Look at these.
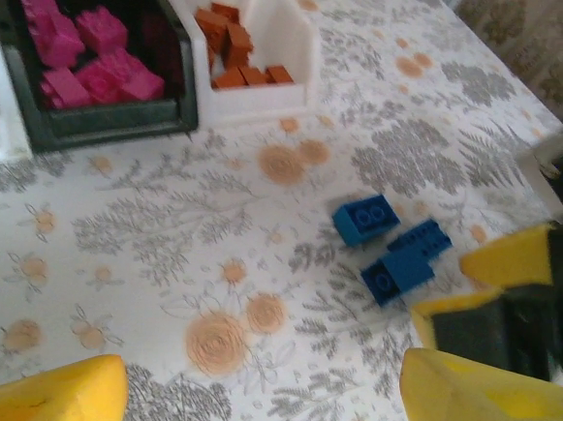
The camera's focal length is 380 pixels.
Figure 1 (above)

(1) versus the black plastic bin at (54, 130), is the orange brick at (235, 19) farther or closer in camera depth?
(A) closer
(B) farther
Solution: B
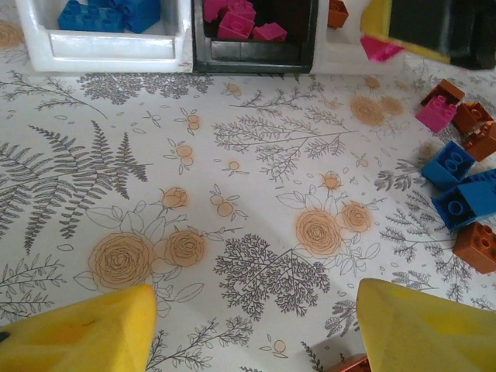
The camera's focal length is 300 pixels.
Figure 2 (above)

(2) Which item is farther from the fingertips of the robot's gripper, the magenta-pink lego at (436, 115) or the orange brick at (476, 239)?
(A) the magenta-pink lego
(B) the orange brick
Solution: A
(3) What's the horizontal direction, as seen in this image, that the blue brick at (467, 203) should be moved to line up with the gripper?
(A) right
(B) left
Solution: B
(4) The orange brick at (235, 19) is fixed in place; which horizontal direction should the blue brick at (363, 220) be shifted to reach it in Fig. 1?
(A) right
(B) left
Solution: B
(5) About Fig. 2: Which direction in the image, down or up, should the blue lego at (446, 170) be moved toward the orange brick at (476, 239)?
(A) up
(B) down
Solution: B
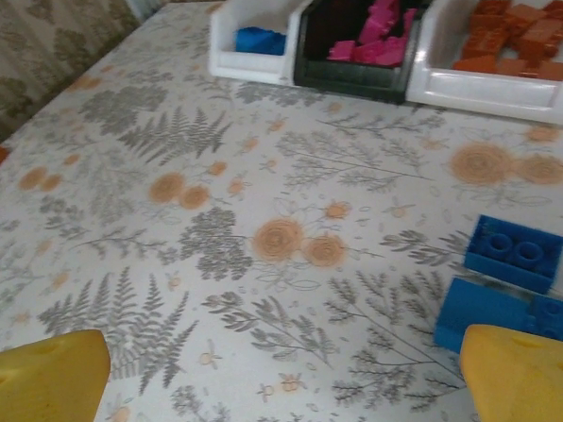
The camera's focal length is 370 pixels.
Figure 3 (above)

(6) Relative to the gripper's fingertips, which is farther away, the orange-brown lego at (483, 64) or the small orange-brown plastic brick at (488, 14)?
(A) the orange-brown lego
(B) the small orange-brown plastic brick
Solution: B
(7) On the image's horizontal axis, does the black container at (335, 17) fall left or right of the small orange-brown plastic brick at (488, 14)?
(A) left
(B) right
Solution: A
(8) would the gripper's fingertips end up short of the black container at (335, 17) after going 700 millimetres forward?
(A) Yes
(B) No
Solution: B
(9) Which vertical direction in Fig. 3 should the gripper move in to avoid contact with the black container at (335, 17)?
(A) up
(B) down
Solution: B
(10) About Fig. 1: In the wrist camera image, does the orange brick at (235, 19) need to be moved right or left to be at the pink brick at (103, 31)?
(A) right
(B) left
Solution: B
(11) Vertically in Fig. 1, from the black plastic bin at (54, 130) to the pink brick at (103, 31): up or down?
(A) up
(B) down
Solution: A
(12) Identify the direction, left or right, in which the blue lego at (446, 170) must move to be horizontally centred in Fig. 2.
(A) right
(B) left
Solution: B
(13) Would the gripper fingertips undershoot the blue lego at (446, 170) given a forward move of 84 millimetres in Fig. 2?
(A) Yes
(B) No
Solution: A
